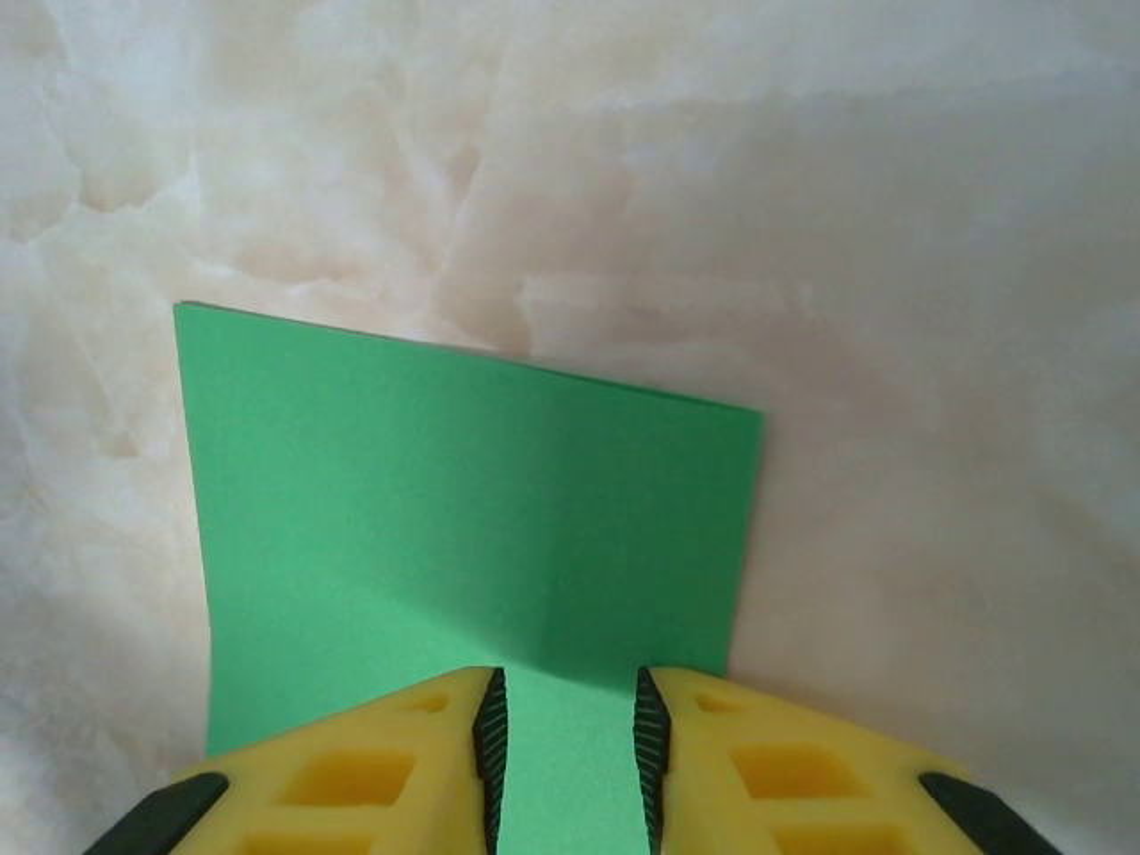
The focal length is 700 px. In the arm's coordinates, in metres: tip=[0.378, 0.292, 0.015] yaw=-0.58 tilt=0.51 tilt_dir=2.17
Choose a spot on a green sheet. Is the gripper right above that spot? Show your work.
Green sheet: at (421, 512)
Where the gripper would land: (585, 687)
Error right in the picture ≈ -0.025 m
Error up in the picture ≈ 0.022 m
Picture right, in the arm's axes = (cos(yaw), sin(yaw)) = (cos(-0.58), sin(-0.58)) = (0.836, -0.548)
Picture up, in the arm's axes = (-sin(yaw), cos(yaw)) = (0.548, 0.836)
Move = error right × picture right + error up × picture up = -0.025 × (0.836, -0.548) + 0.022 × (0.548, 0.836) = (-0.009, 0.032) m
Goal = tip + move = (0.378, 0.292) + (-0.009, 0.032) = (0.369, 0.324) m
Length of the move = √((-0.009)² + 0.032²) = 0.033 m
Lined up (within 0.02 m)? 0.033 ≥ 0.02, so no
